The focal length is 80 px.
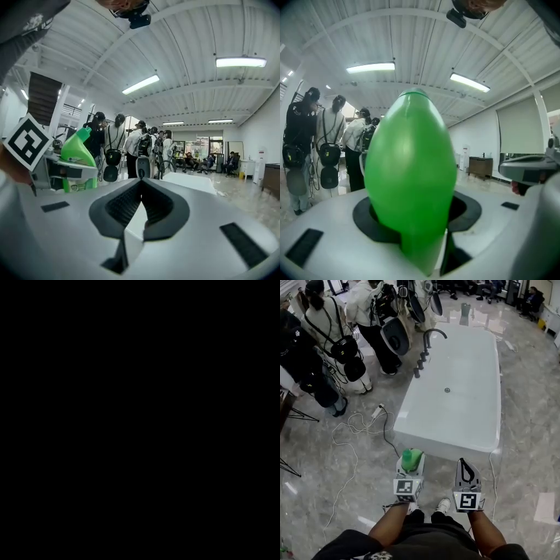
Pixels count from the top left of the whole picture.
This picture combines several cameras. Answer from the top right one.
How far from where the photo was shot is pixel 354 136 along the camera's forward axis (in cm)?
100.6

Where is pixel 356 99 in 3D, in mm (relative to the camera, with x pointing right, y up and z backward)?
(-2868, 1846, -2953)

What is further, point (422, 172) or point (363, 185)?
point (363, 185)

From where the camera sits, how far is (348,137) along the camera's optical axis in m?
0.97

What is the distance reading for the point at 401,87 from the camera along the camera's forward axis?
2.27m

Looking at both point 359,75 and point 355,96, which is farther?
point 355,96

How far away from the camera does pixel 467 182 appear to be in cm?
222.4

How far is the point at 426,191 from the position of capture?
43mm

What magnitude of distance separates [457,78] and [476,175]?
344.8 centimetres

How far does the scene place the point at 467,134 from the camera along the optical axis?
401.4 centimetres

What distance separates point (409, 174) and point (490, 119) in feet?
13.24

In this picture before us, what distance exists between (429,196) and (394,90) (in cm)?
327.7

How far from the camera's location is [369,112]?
1.26 meters

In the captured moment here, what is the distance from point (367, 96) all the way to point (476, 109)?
4796mm

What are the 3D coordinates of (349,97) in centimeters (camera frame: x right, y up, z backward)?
(-300.6, 187.6, -265.3)

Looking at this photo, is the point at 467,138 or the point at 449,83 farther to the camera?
the point at 467,138

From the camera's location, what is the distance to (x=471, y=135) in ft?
12.38
